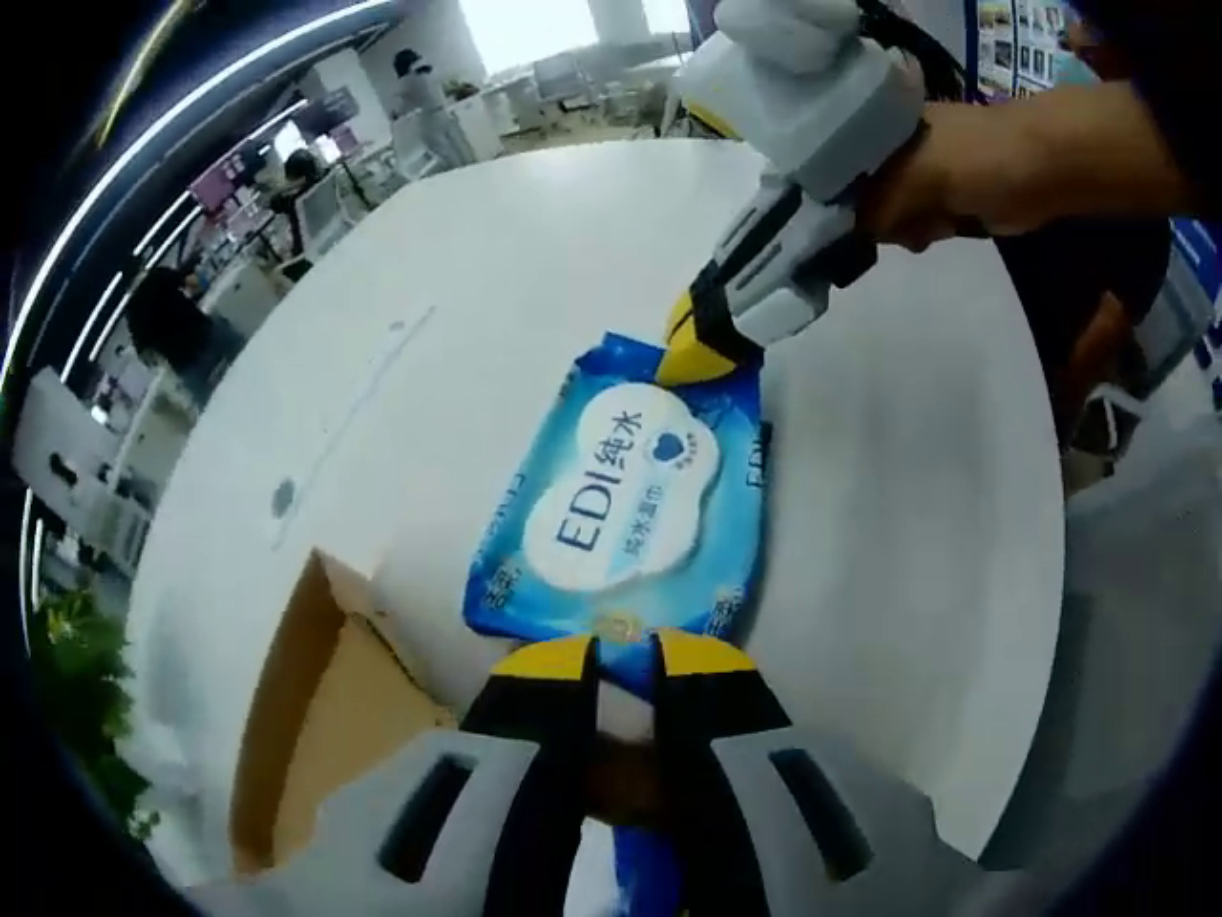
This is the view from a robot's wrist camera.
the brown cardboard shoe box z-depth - 0.162 meters.
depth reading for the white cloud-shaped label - 0.170 meters.
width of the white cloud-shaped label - 0.066 meters.
